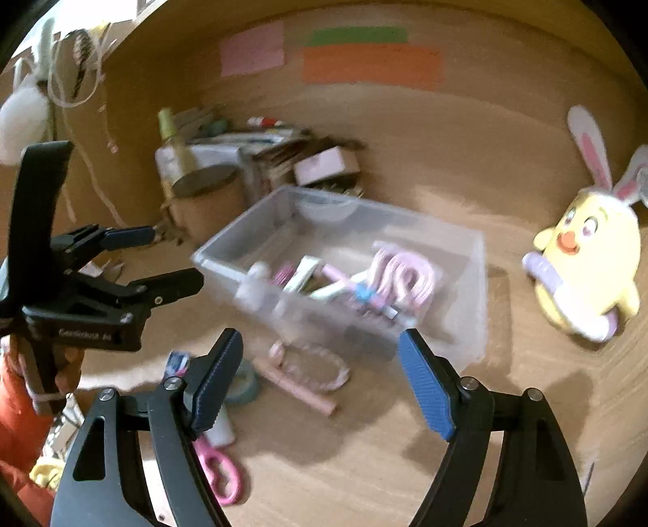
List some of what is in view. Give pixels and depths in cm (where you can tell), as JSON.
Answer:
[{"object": "pink stick", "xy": [300, 389], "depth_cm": 18.9}, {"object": "pink cord", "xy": [405, 276]}]

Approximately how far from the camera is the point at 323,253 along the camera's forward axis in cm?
33.2

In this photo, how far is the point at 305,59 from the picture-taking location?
0.923 ft

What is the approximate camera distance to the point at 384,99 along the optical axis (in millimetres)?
279

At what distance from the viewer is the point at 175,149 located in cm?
28.5

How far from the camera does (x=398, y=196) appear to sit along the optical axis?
36.6 centimetres

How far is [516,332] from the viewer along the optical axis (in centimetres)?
21.6

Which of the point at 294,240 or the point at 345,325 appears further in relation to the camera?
the point at 294,240

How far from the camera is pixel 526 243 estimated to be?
291mm

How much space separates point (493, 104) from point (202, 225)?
407 mm

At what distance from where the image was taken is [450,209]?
335mm

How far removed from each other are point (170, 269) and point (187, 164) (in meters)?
0.158

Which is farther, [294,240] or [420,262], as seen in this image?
[294,240]

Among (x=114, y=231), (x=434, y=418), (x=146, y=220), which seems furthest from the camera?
(x=146, y=220)

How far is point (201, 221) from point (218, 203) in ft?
0.110

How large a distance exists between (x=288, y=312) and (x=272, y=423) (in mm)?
97

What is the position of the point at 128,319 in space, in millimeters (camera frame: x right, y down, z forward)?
(-90, 24, 91)

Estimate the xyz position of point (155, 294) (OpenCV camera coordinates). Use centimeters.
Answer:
(-9.5, 1.4, 12.2)
